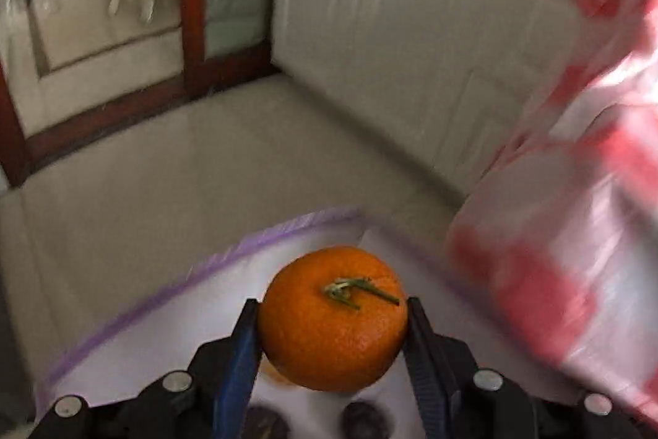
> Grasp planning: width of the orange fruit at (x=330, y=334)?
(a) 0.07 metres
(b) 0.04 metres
b
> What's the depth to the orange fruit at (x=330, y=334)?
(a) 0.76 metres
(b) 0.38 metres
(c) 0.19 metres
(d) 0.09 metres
d
